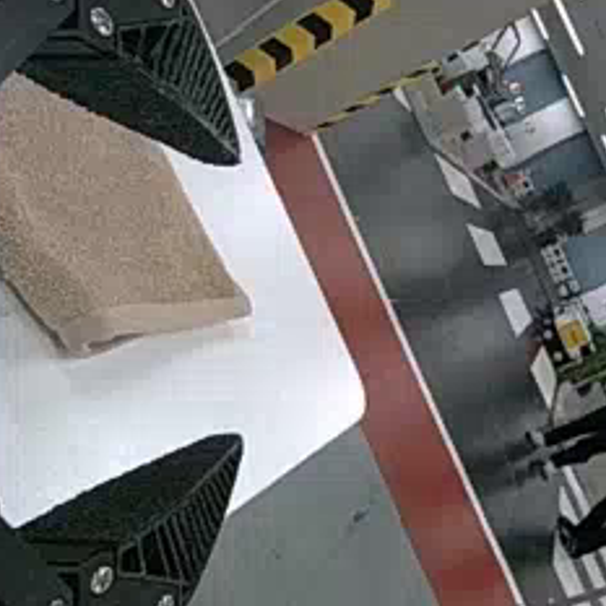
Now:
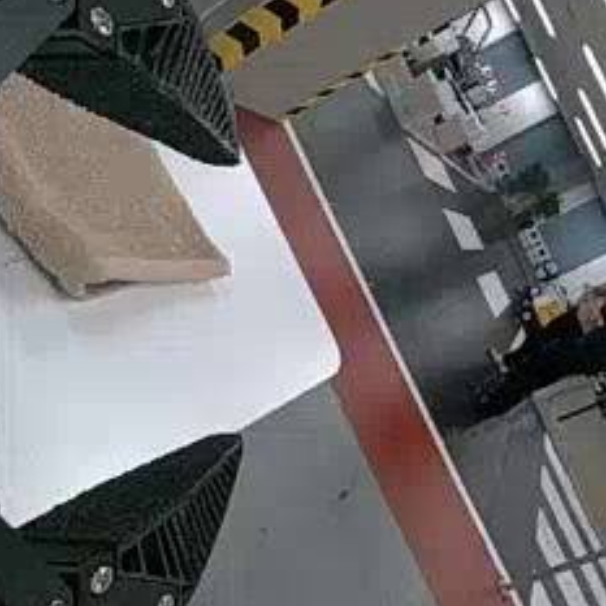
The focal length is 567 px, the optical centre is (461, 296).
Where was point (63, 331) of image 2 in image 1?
[61, 391]
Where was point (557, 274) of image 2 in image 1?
[580, 293]
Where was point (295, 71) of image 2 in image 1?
[325, 87]
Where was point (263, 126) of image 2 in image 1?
[291, 139]
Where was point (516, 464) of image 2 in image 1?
[534, 487]
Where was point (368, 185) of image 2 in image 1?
[393, 200]
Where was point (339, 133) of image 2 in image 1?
[368, 148]
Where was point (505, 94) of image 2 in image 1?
[532, 112]
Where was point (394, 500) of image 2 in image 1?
[410, 524]
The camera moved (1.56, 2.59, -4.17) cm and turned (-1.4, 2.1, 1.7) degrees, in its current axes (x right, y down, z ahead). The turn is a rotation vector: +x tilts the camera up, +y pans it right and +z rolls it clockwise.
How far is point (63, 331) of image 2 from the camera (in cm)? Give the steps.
Match in image 1: (61, 391)
Lens distortion: small
With the camera's turn undone = (61, 391) rotated by (1.4, -2.1, -1.7) degrees = (34, 392)
Shift in y = 392 - 331 = 61 px
Pixels from centre = 392 - 296 = 96 px
Depth = (focal length * move down - pixels from centre * move ahead) / shift = (567 * 2.59 - 96 * (-4.17)) / 61 = (1468.53 - (-400.32)) / 61 = 1868.85 / 61 = 30.6 cm
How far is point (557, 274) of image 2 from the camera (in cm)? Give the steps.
Match in image 1: (580, 293)
Lens distortion: small
With the camera's turn undone = (580, 293) rotated by (1.4, -2.1, -1.7) degrees = (558, 276)
Shift in y = 276 - 274 = 2 px, too small to triangulate
Depth ~ 1443.5 cm
